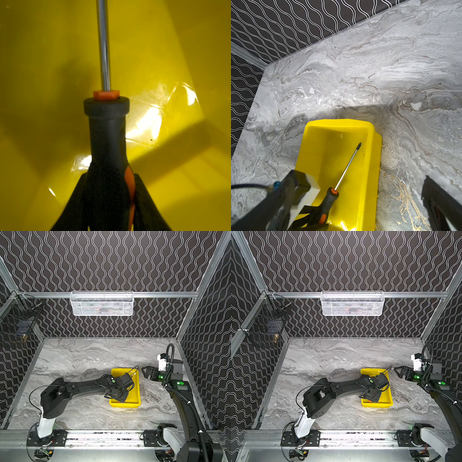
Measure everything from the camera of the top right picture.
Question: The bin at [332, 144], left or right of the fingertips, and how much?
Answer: Left: 7 cm

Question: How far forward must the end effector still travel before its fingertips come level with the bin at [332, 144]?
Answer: About 21 cm

